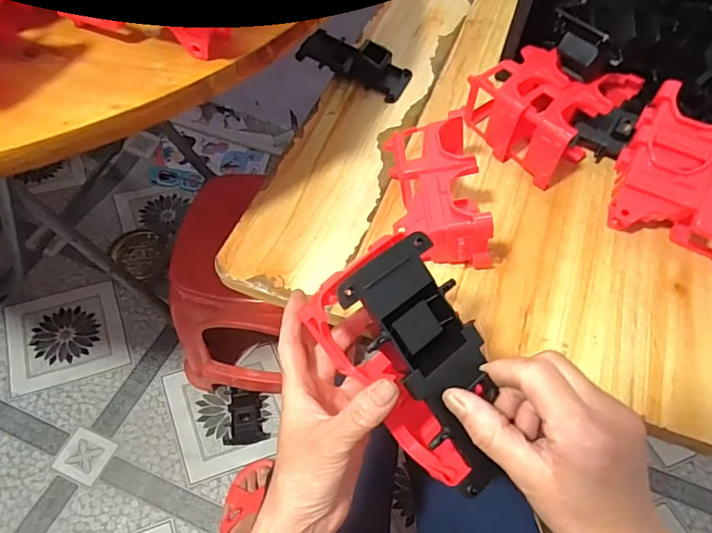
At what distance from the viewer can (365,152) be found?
1.878ft

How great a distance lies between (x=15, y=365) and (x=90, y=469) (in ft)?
0.951

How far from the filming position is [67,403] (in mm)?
923

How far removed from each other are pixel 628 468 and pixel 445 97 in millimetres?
515

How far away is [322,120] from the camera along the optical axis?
0.596m

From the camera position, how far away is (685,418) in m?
0.406

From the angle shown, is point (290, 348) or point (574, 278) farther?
point (574, 278)

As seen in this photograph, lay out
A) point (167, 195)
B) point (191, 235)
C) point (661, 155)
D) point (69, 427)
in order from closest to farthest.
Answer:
point (661, 155) → point (191, 235) → point (69, 427) → point (167, 195)

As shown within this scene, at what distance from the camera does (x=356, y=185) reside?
53.9 centimetres

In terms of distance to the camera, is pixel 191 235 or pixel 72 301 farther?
pixel 72 301

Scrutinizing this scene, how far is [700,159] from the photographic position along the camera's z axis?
457 millimetres

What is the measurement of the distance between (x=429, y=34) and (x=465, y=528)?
64.9 cm

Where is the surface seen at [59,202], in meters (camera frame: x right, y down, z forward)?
(-0.740, -0.159, 1.179)

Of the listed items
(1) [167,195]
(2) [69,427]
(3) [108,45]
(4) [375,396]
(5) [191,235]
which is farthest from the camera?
(1) [167,195]

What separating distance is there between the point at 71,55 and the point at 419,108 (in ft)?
1.297

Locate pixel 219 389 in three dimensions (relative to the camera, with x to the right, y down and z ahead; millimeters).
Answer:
(-274, 247, 949)

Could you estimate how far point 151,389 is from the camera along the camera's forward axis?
3.113 feet

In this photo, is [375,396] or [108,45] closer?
[375,396]

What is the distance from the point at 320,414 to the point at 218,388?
27.77 inches

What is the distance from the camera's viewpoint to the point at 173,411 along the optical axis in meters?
0.933

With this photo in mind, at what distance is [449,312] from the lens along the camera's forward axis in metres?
0.297

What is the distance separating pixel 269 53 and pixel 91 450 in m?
0.823

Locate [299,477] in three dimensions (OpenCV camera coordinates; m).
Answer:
(-0.035, 0.128, 0.287)
